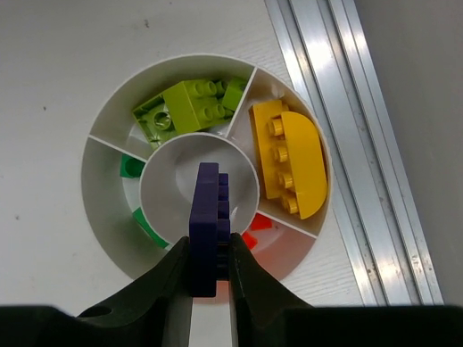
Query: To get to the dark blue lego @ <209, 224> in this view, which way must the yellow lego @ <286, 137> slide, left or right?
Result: left
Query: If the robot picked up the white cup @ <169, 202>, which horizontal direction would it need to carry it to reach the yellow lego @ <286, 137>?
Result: right
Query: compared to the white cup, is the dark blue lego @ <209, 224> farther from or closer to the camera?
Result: closer
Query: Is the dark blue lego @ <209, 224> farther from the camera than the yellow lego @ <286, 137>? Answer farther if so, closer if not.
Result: closer
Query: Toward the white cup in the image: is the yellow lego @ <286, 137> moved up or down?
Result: down
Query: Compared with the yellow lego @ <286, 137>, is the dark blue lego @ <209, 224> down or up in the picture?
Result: down
